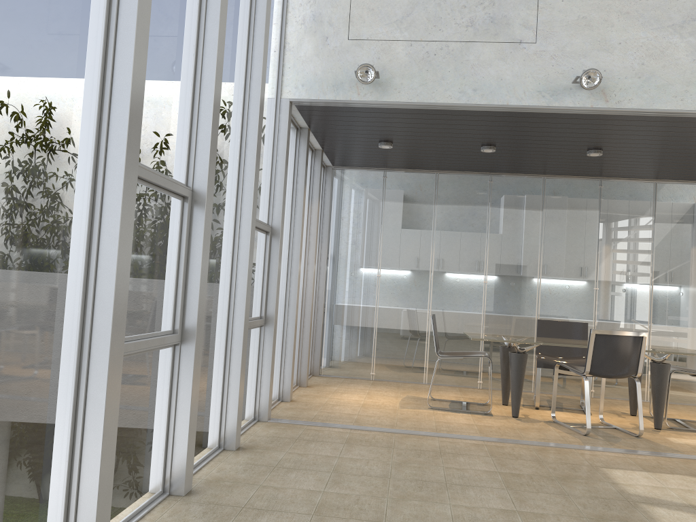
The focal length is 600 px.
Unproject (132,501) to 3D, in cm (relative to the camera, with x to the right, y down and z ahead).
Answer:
(-100, 112, 280)

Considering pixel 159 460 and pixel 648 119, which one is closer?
pixel 159 460

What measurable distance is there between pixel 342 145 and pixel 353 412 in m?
2.85

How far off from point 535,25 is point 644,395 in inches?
187

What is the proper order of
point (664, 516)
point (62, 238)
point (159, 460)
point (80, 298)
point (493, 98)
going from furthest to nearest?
point (493, 98) > point (664, 516) > point (159, 460) > point (80, 298) > point (62, 238)

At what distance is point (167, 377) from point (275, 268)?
1996 mm

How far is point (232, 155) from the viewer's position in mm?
3993

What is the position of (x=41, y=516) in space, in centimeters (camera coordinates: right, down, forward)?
(-106, 89, 209)

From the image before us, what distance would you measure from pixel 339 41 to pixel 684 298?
5222 millimetres

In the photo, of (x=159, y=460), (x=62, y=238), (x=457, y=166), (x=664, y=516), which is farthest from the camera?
(x=457, y=166)

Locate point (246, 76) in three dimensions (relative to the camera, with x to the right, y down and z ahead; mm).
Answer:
(-702, -1276, 4167)

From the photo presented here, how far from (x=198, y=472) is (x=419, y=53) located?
3.60 meters

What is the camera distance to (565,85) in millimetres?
4843

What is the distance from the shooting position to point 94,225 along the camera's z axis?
229 cm

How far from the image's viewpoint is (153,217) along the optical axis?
2840mm

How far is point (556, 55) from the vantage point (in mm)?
4863

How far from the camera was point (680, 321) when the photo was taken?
7263mm

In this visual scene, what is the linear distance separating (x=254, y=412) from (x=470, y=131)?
3.23 metres

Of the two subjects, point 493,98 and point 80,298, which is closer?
point 80,298

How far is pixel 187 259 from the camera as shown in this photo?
3204 millimetres

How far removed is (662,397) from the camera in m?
5.63

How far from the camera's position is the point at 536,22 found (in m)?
4.90
